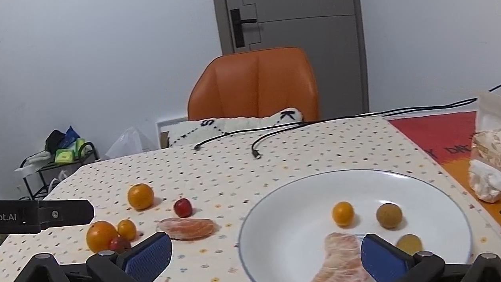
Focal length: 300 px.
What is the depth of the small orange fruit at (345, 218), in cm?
31.1
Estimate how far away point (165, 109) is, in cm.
180.5
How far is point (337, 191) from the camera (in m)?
0.329
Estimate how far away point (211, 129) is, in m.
0.952
